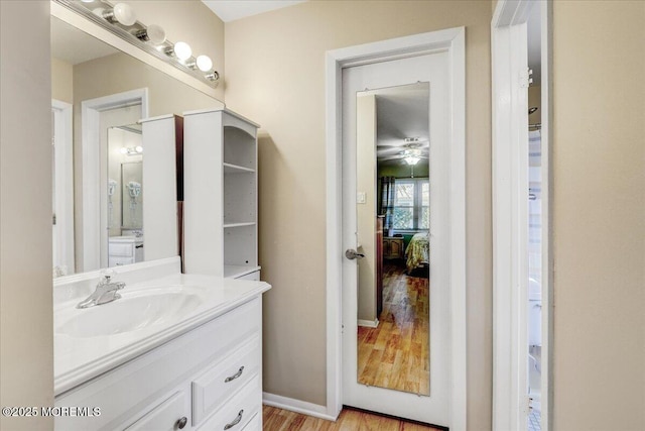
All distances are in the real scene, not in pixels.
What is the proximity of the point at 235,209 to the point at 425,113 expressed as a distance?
4.15 feet

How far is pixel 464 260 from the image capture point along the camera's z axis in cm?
154

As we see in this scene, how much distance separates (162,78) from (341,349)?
5.85ft

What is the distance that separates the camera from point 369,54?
1688mm

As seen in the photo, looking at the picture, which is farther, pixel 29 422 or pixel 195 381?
pixel 195 381

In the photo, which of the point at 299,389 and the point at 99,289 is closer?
the point at 99,289

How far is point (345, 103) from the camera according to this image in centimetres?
182

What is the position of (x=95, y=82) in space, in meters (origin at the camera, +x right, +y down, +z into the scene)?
(-0.93, -0.54, 1.24)

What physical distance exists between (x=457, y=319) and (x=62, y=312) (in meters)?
1.67

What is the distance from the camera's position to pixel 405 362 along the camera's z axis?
1.75m

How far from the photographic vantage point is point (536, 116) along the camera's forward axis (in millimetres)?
2711

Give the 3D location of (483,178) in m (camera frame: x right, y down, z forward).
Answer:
(0.80, -0.19, 1.52)

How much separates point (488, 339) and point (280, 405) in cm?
127

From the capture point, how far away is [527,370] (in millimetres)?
1376

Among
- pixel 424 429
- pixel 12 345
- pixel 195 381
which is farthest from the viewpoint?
pixel 424 429

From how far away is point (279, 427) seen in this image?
1.71 meters

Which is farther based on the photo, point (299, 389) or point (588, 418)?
point (299, 389)

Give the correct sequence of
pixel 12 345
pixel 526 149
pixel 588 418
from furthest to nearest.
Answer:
1. pixel 526 149
2. pixel 588 418
3. pixel 12 345

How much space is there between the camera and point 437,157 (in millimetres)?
1665

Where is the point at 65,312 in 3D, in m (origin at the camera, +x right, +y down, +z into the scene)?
(-0.88, 0.33, 1.03)

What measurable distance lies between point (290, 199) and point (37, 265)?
5.07ft

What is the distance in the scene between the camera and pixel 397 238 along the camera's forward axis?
1788 millimetres

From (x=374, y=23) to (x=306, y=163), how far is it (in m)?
0.85
